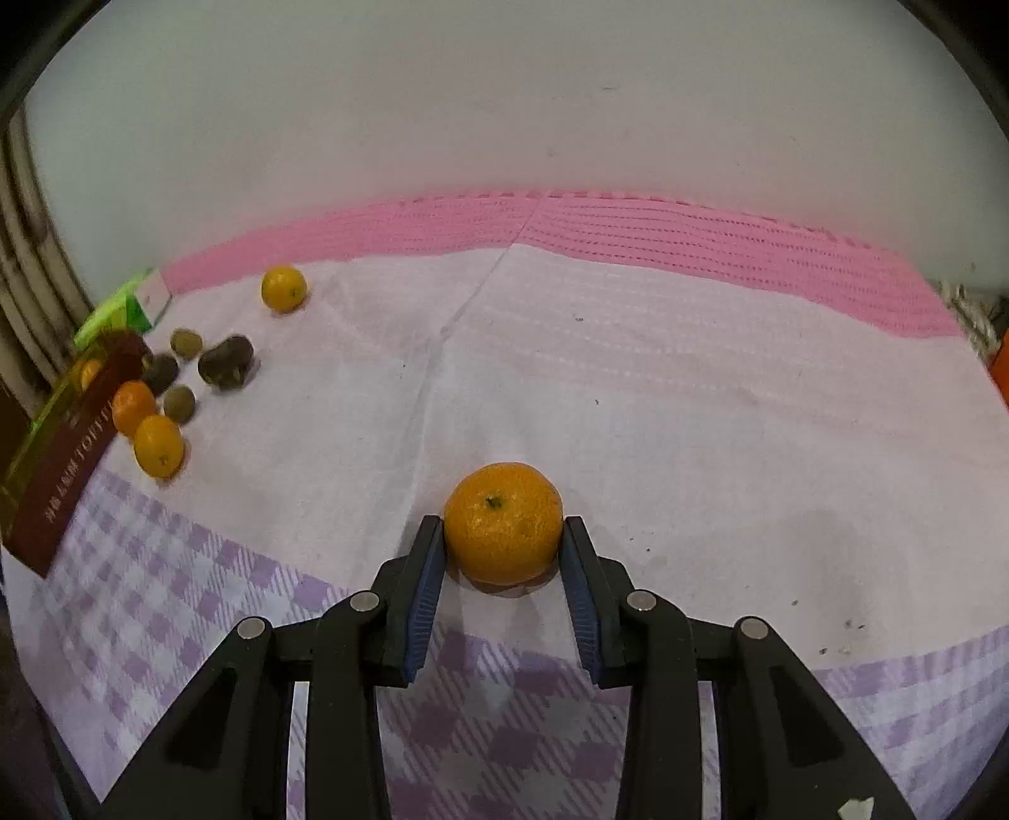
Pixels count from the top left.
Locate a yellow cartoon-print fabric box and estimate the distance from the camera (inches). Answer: The camera can't see the yellow cartoon-print fabric box from here.
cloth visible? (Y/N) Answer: Y
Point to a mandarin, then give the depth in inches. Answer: 503,522, 4.1 in
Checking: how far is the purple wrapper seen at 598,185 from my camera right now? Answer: I don't see a purple wrapper.
